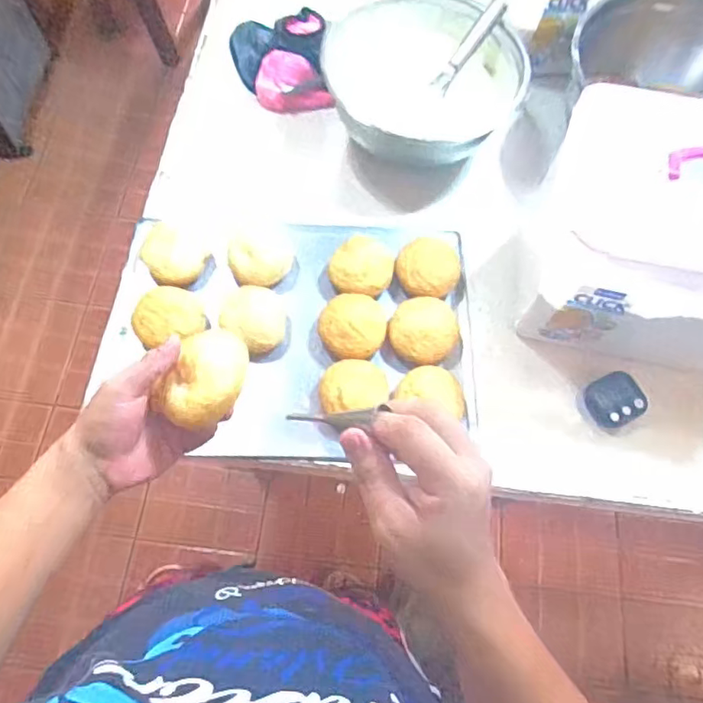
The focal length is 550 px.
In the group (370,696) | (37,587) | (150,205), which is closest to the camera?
(370,696)

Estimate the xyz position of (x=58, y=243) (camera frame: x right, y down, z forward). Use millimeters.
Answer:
(-832, -307, 1571)

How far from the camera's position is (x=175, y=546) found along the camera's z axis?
4.469 ft

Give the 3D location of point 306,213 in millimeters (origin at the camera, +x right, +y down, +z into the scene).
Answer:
(-64, -197, 789)

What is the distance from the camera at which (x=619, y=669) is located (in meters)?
1.229

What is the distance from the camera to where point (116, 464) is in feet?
1.445

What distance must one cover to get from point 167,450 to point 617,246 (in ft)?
1.917

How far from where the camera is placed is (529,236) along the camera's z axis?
0.762 meters

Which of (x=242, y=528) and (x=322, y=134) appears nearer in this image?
(x=322, y=134)

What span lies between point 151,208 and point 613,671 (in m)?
1.330

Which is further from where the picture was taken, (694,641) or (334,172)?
(694,641)

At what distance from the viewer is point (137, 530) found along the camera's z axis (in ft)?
4.450

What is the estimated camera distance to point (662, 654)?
123.7 centimetres

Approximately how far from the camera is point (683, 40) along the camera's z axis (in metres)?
0.678

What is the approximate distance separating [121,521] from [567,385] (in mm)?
1117

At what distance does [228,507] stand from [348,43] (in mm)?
1075

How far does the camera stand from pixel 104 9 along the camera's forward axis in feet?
5.219

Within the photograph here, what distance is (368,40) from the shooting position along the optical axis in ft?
2.413

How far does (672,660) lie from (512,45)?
1.305 metres

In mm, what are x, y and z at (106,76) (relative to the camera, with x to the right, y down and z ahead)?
(-754, -848, 1704)

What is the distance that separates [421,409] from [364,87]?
1.816 ft

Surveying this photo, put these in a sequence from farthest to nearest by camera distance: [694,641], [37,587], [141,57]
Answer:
[141,57] > [694,641] > [37,587]

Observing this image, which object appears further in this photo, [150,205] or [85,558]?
[85,558]
